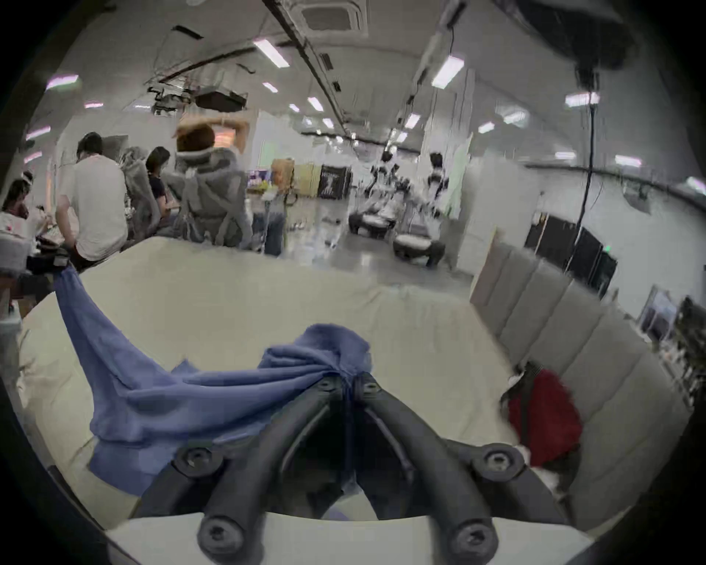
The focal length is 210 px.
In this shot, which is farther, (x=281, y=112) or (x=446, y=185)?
(x=281, y=112)

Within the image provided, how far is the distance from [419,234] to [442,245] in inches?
15.08

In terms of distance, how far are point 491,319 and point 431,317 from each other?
0.272 m

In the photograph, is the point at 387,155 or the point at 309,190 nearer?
the point at 387,155

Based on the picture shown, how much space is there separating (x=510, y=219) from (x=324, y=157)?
6.142 meters

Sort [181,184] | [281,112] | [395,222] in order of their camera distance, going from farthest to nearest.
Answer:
[281,112] → [395,222] → [181,184]

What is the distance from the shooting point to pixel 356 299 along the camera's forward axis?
0.789 meters

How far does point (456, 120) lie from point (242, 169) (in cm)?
586.4

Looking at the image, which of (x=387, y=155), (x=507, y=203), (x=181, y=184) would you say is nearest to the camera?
(x=181, y=184)

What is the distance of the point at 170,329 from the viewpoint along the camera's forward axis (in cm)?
43.6

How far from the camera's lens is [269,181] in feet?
5.337

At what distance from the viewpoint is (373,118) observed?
5733mm

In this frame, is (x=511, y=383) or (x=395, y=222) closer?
(x=511, y=383)

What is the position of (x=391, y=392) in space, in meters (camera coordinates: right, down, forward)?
(0.089, 0.257, 0.444)

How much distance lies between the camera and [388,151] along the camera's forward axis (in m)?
3.069

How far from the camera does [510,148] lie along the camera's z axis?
4575mm

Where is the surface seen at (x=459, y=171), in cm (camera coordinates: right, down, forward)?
(171.9, -178.6, 278.7)

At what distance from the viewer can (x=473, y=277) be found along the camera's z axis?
273.6 cm

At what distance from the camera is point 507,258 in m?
0.699

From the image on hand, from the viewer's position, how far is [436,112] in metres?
4.030

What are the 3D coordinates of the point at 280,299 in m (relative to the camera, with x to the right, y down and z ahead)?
(-0.249, 0.057, 0.691)

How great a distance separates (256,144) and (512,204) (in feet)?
22.631

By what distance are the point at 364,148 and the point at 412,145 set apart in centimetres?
163.3
